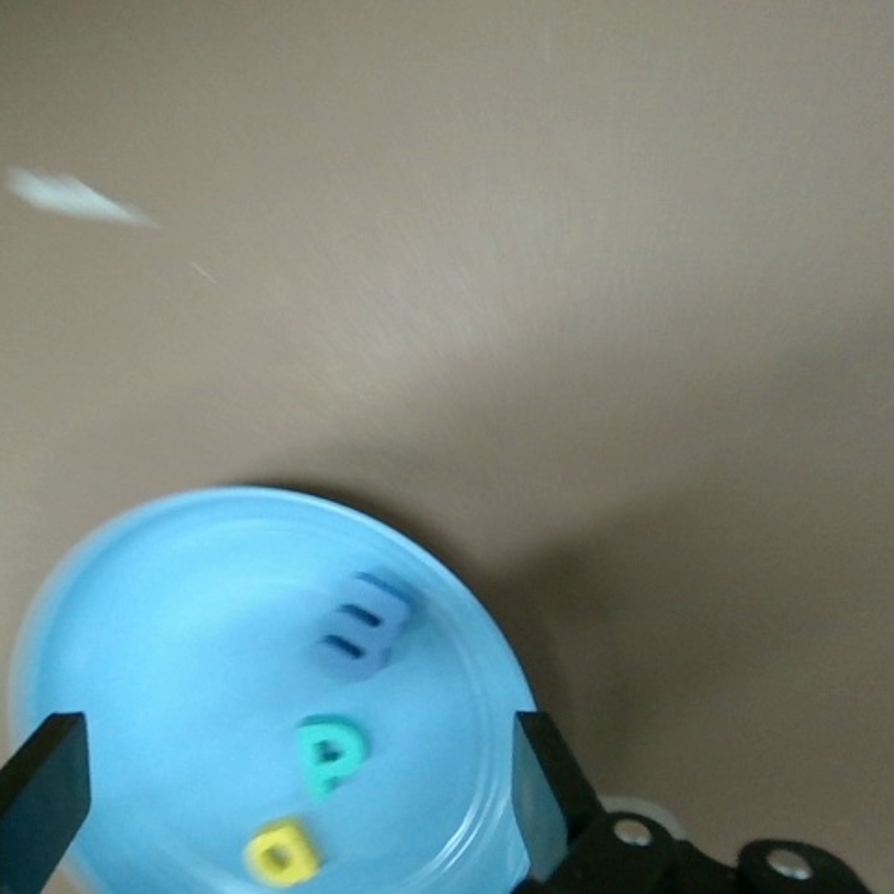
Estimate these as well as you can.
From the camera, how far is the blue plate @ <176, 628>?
27.5 cm
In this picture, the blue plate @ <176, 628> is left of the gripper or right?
left
